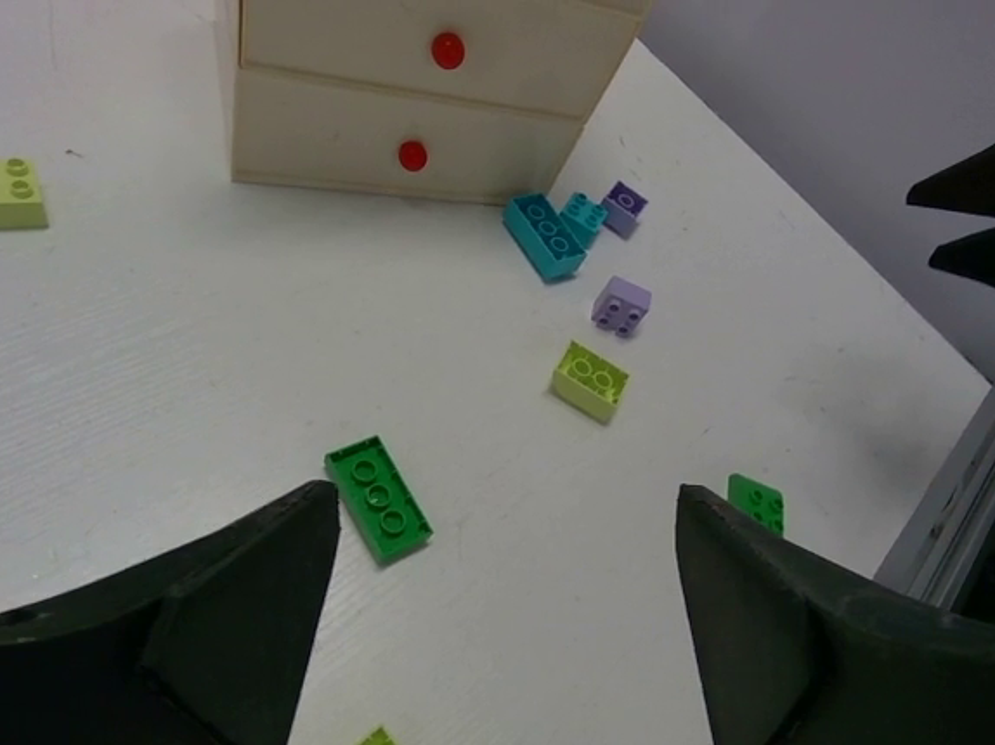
### The red knob at 446,47: nearer than 8.7 in to the end effector's fingertips?
No.

### How far does the hand need to go straight ahead to be even with the lime brick at 14,198? Report lengths in inches. Leave out the unit.
9.2

### How much more must the gripper move forward for its fingers to be level with the lilac brick at 623,302? Report lengths in inches. Leave out the unit.
11.4

